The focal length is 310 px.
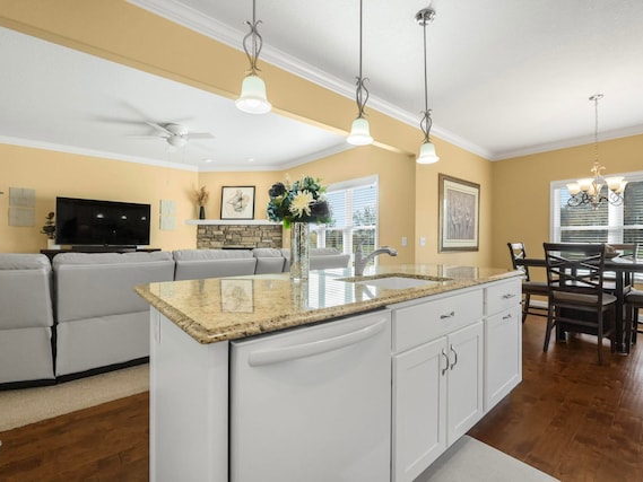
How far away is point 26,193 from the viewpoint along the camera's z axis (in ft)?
16.1

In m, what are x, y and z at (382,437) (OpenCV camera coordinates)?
(0.22, 0.71, 1.12)

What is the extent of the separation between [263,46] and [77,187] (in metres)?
4.76

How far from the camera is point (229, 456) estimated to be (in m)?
0.76

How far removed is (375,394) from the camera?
1.08 meters

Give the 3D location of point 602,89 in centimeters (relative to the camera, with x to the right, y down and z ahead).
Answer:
(271, -146, 297)

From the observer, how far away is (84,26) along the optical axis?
1752mm

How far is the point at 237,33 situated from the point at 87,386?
9.04ft

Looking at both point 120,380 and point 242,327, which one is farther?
point 120,380

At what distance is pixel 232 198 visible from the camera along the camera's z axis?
665 cm

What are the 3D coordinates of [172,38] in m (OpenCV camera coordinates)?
(-0.97, -1.31, 2.03)

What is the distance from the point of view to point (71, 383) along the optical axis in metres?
2.32

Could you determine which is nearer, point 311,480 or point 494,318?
point 311,480

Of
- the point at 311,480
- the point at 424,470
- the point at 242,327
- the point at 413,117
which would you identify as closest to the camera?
the point at 242,327

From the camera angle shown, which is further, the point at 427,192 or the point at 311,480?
the point at 427,192

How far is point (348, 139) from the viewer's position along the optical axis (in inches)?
78.6

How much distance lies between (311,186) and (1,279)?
7.13ft

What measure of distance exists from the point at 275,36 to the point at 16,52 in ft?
7.22

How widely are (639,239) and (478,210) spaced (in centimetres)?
191

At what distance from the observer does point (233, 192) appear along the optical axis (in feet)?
21.9

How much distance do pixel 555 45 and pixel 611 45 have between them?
42 centimetres

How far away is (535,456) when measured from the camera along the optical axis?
1545 millimetres

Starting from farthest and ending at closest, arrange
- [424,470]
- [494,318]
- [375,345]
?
1. [494,318]
2. [424,470]
3. [375,345]
